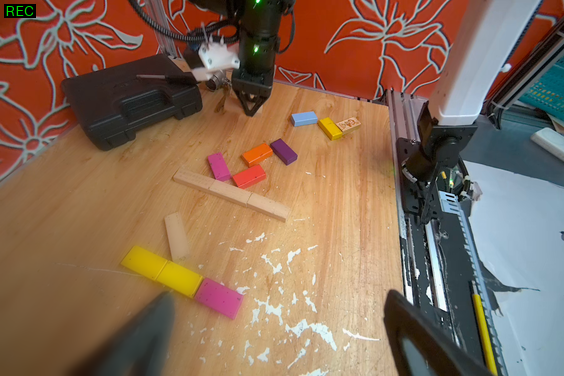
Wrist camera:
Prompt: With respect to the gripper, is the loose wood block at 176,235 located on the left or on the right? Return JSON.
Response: {"answer": "left"}

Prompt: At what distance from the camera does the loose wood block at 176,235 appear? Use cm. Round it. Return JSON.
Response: {"answer_cm": 33}

